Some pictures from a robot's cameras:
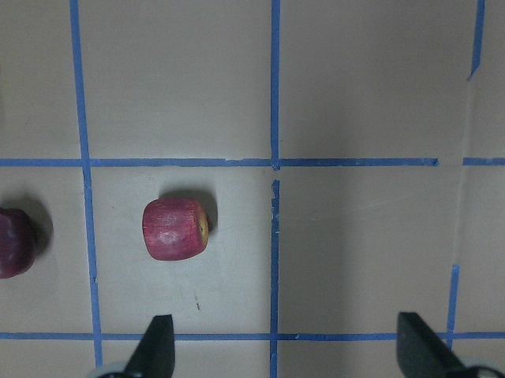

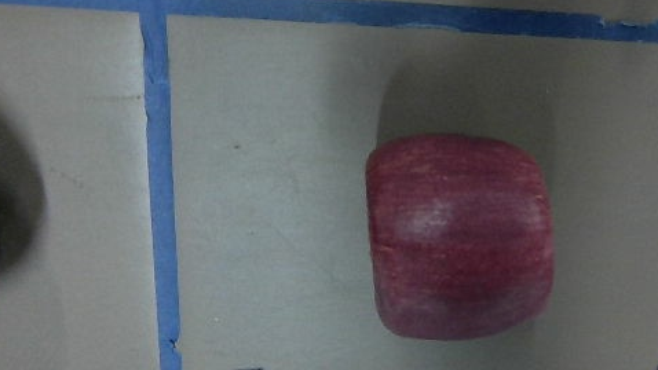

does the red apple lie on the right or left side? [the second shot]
right

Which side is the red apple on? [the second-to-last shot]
left

